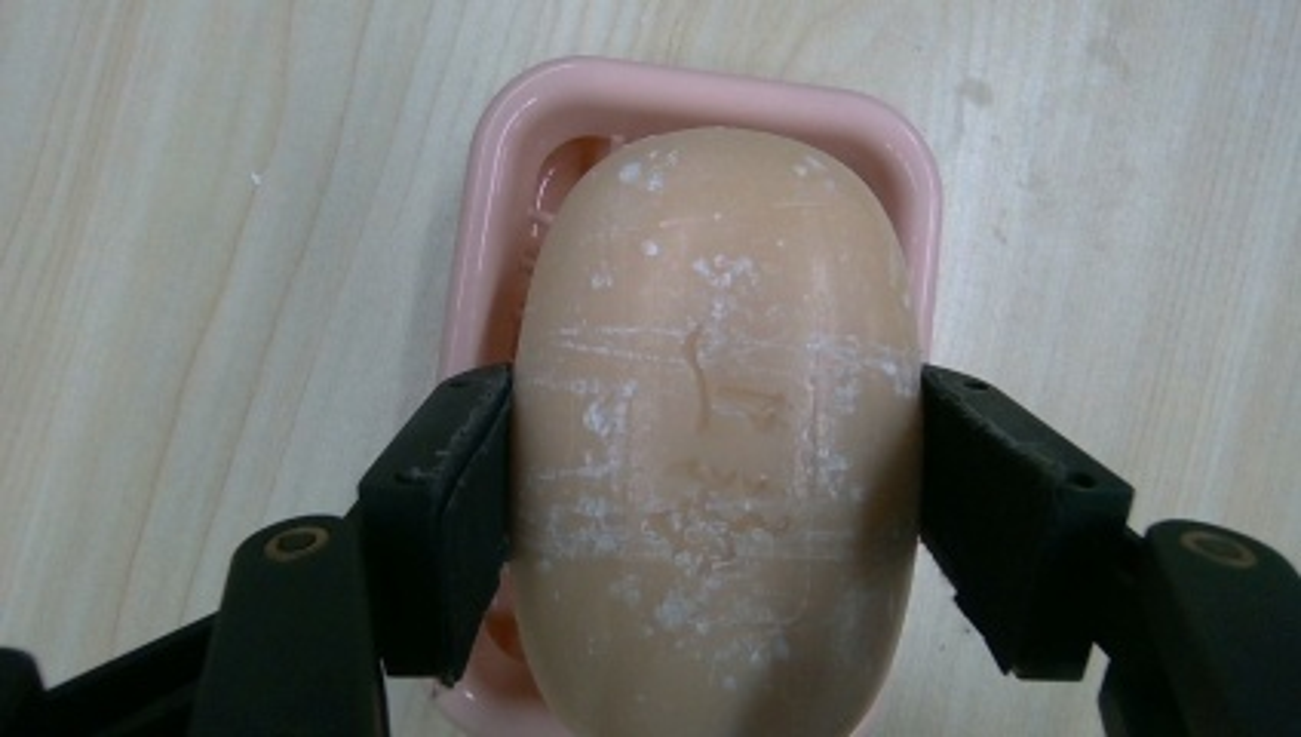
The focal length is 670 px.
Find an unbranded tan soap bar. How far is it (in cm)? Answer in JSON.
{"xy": [716, 462], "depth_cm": 7.6}
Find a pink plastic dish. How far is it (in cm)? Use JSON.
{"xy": [581, 105], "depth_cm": 12.4}
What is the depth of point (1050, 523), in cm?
6.7
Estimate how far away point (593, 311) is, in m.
0.08
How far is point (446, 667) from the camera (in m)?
0.07
